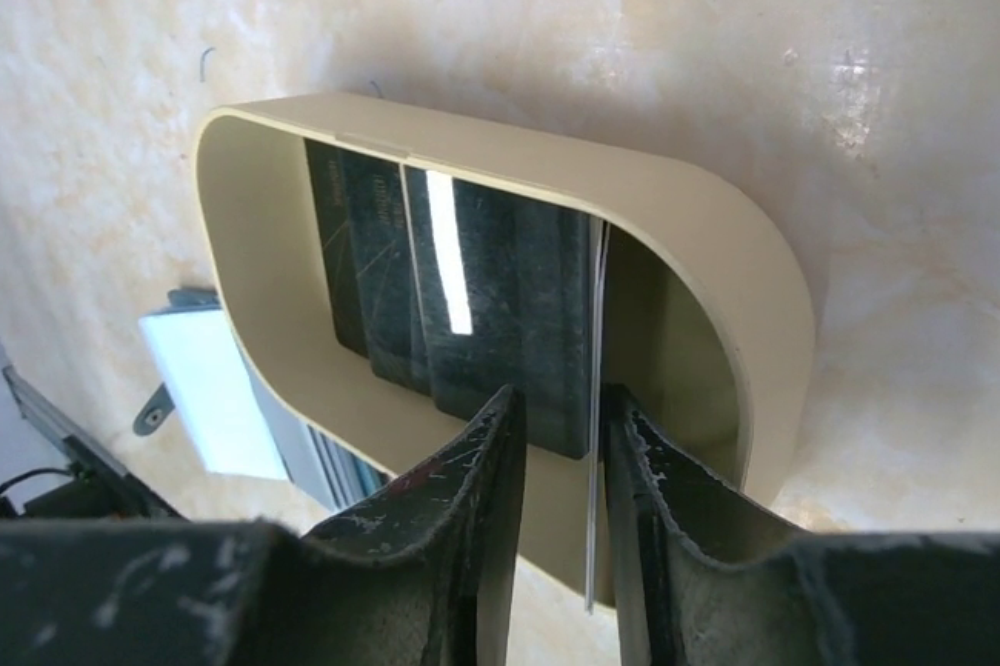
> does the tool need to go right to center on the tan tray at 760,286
Yes
